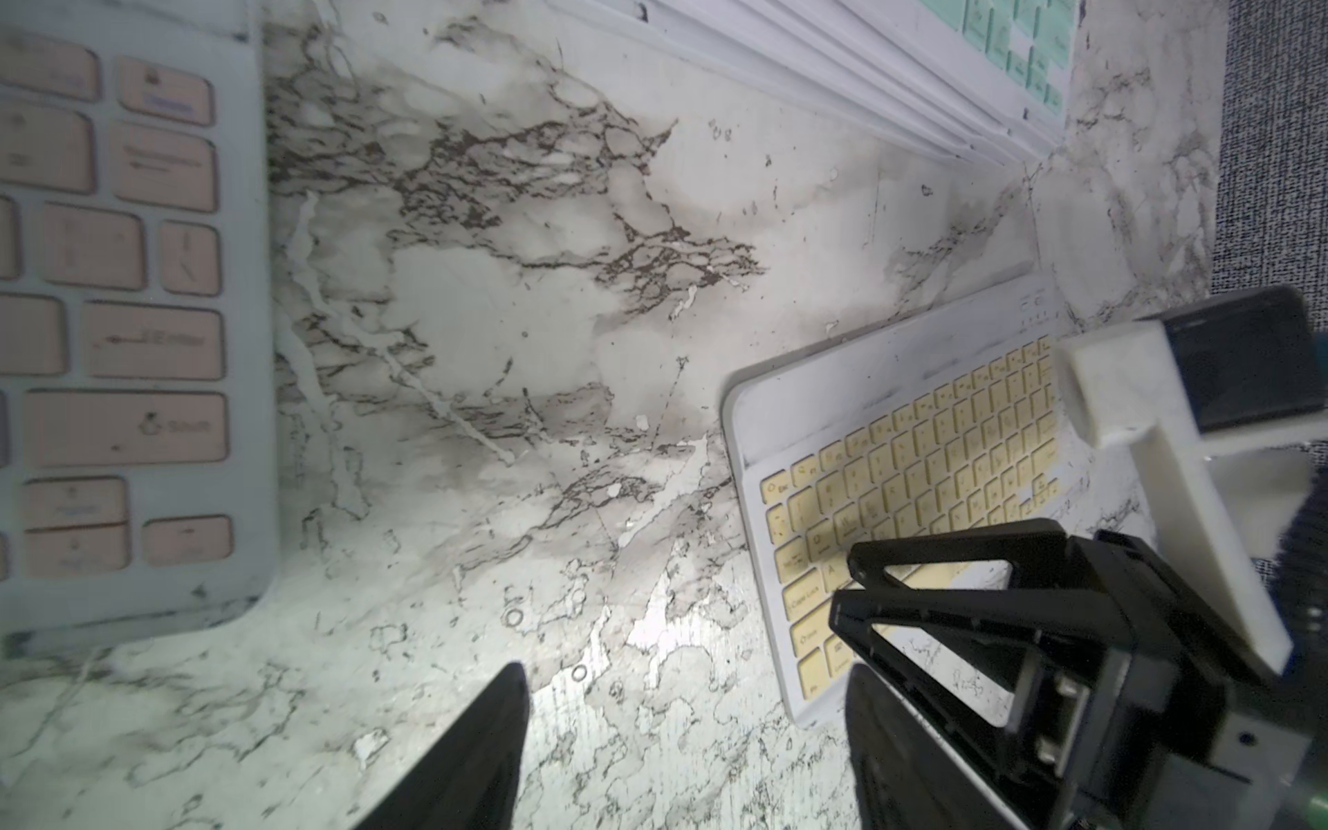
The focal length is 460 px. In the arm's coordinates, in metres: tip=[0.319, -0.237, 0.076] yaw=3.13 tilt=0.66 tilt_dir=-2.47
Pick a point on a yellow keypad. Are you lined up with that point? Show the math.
Yellow keypad: at (898, 445)
Going straight down, the gripper lands at: (571, 574)
Gap right in the image ~ 0.165 m
Gap up in the image ~ 0.030 m
Image right, in the arm's axes = (cos(yaw), sin(yaw)) = (cos(3.13), sin(3.13)) = (-1.000, 0.012)
Image up, in the arm's axes = (-sin(yaw), cos(yaw)) = (-0.012, -1.000)
Move = gap right * image right + gap up * image up = 0.165 * (-1.000, 0.012) + 0.030 * (-0.012, -1.000) = (-0.165, -0.028) m
New position = tip + move = (0.319, -0.237) + (-0.165, -0.028) = (0.154, -0.265) m
Length of the move = sqrt((-0.165)**2 + (-0.028)**2) = 0.167 m
Lined up (within 0.02 m)? 0.167 >= 0.02, so no
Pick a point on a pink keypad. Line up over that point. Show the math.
Pink keypad: at (128, 324)
Going straight down, the gripper lands at: (571, 574)
Gap right in the image ~ -0.095 m
Gap up in the image ~ 0.069 m
Image right, in the arm's axes = (cos(yaw), sin(yaw)) = (cos(3.13), sin(3.13)) = (-1.000, 0.012)
Image up, in the arm's axes = (-sin(yaw), cos(yaw)) = (-0.012, -1.000)
Move = gap right * image right + gap up * image up = -0.095 * (-1.000, 0.012) + 0.069 * (-0.012, -1.000) = (0.094, -0.070) m
New position = tip + move = (0.319, -0.237) + (0.094, -0.070) = (0.413, -0.307) m
Length of the move = sqrt(0.094**2 + (-0.070)**2) = 0.117 m
Lined up before moving (within 0.02 m)? 0.117 >= 0.02, so no
